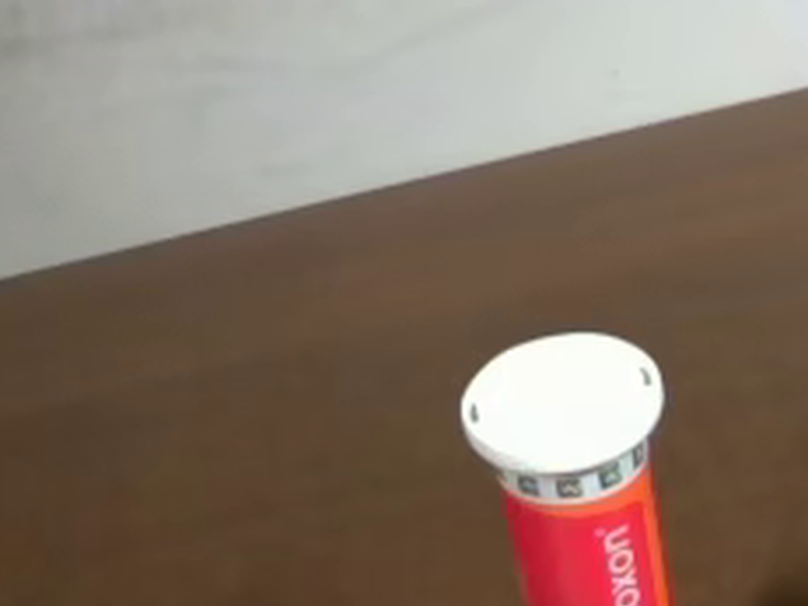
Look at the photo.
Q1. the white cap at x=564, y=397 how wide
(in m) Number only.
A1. 0.032

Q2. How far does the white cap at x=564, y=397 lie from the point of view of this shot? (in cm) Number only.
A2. 18.3

